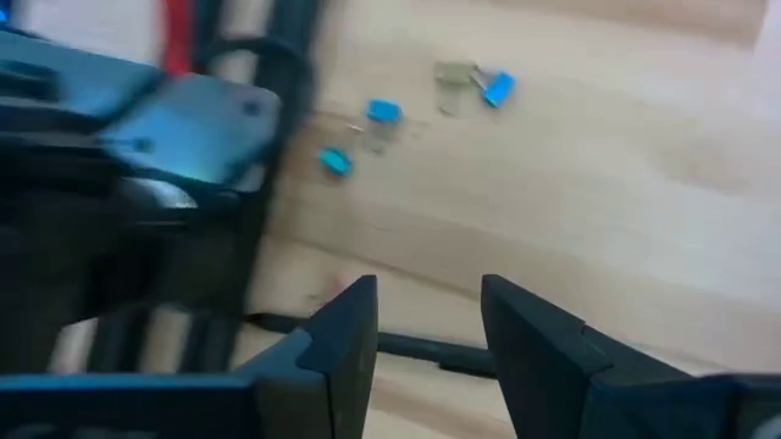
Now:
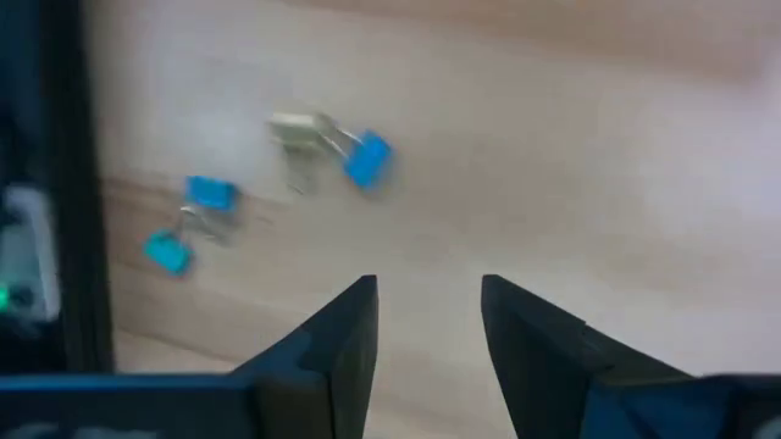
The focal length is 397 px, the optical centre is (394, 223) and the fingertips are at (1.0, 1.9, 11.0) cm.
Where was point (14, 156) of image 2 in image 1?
[264, 72]
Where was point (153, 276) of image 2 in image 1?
[313, 183]
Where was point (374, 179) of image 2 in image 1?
[502, 103]
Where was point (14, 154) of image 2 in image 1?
[264, 70]
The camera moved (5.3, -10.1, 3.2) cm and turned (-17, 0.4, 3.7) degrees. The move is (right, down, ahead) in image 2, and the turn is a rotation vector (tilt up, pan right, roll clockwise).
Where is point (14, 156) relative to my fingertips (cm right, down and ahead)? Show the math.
Match in image 1: (264, 72)
Lens distortion: small
With the camera's turn undone = (264, 72) rotated by (17, -0.4, -3.7) degrees = (222, -74)
Parallax in y = -74 - 156 = -230 px
Pixels from centre = -74 - 223 = -297 px
Depth = (focal length * move down - pixels from centre * move ahead) / parallax = (397 * (-10.1) - (-297) * 3.2) / (-230) = (-4009.7 - (-950.4)) / (-230) = -3059.3 / (-230) = 13.3 cm
Right of the camera ≈ -12.9 cm
Down from the camera ≈ -2.3 cm
Offset = (right, down, depth) - fingertips = (-12.9, -2.3, 13.3) - (1.0, 1.9, 11.0) = (-13.9, -4.2, 2.3) cm
Between the fingers? no
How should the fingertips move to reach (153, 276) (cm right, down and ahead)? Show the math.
Match in image 1: (313, 183)
Lens distortion: small
With the camera's turn undone = (313, 183) rotated by (17, -0.4, -3.7) degrees = (297, 63)
Parallax in y = 63 - 276 = -213 px
Pixels from centre = 63 - 223 = -160 px
Depth = (focal length * move down - pixels from centre * move ahead) / parallax = (397 * (-10.1) - (-160) * 3.2) / (-213) = (-4009.7 - (-512)) / (-213) = -3497.7 / (-213) = 16.4 cm
Right of the camera = (x - centre x) * depth / focal length = (153 - 394) * 16.4 / 397 = -10.0 cm
Down from the camera = (y - centre y) * depth / focal length = (276 - 223) * 16.4 / 397 = 2.2 cm
Offset = (right, down, depth) - fingertips = (-10.0, 2.2, 16.4) - (1.0, 1.9, 11.0) = (-11.0, 0.3, 5.4) cm
Between the fingers? no
